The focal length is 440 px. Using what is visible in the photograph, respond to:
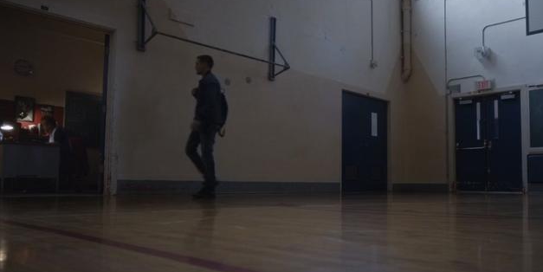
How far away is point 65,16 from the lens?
13.3ft

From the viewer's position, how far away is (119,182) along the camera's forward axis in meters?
4.18

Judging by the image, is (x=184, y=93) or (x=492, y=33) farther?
(x=492, y=33)

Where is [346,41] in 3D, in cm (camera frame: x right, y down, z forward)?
(114, -142, 653)

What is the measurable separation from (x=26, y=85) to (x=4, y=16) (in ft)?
4.35

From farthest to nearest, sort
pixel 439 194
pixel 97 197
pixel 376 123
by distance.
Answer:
1. pixel 376 123
2. pixel 439 194
3. pixel 97 197

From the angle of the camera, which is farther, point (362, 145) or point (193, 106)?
point (362, 145)

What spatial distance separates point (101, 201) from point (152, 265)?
2682mm

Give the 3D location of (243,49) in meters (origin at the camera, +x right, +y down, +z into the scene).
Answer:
(-0.31, -1.00, 5.21)

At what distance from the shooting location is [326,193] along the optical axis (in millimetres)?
5686

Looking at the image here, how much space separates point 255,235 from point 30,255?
0.48 meters

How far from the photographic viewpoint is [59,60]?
7.95 metres

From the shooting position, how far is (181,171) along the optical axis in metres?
4.57

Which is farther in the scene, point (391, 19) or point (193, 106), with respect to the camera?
point (391, 19)

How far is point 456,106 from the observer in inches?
274

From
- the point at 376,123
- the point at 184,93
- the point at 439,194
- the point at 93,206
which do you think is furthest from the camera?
the point at 376,123

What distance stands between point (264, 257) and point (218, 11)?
4603mm

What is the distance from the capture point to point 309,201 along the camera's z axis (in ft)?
11.2

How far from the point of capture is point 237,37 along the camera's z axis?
5171 mm

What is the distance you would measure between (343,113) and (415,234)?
18.0 ft

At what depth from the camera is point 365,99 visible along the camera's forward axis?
22.6ft

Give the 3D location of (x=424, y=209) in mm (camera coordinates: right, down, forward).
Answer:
(878, 419, 2395)

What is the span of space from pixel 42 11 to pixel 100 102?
426 centimetres
